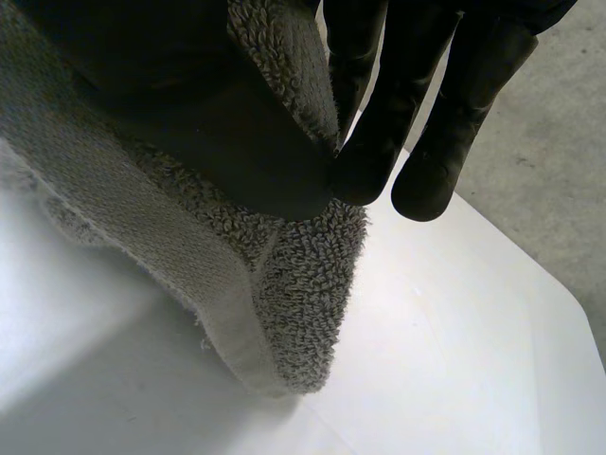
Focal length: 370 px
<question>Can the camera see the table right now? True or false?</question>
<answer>true</answer>
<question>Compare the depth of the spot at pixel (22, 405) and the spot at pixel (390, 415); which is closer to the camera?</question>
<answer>the spot at pixel (22, 405)</answer>
